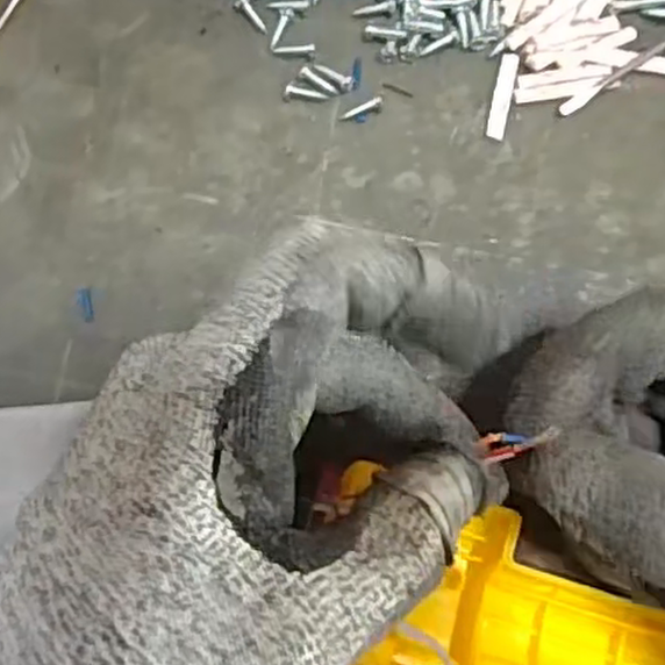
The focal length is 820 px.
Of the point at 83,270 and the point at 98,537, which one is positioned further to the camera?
the point at 83,270

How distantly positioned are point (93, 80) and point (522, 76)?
139 mm

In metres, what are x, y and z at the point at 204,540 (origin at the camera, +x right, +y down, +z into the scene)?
(-0.024, 0.038, 0.151)

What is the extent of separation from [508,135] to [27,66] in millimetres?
158

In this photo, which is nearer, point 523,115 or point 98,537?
point 98,537

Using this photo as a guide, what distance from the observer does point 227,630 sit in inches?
5.95

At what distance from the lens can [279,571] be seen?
0.157 metres

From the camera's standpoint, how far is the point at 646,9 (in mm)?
276

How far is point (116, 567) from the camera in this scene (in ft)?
0.487

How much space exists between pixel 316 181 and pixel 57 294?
0.297 ft

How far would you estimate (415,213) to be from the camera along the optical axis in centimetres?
26.6

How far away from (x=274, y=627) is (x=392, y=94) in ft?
0.580

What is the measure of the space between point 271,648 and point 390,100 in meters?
0.178

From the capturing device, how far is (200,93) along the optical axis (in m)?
0.264

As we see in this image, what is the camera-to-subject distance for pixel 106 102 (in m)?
0.261

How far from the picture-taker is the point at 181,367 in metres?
0.155

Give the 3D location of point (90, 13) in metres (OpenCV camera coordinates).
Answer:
(-0.081, -0.107, 0.262)

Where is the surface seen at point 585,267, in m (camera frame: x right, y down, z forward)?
(0.078, -0.021, 0.271)

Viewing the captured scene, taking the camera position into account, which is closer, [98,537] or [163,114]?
[98,537]

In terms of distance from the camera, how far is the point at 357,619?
0.162 meters

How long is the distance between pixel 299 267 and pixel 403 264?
2.4 cm
